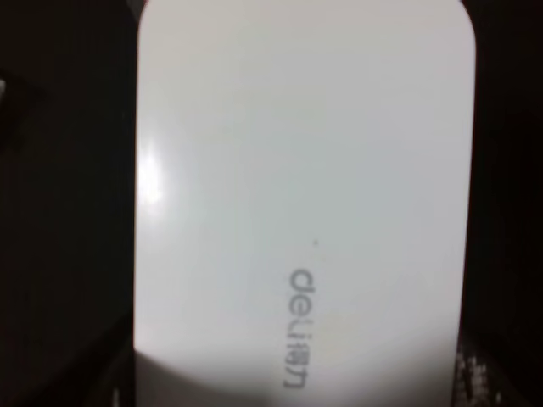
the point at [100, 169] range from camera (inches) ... 10.6
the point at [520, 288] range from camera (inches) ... 10.9
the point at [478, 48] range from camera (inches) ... 9.9
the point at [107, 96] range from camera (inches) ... 10.3
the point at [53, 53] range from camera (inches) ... 10.1
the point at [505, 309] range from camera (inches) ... 11.0
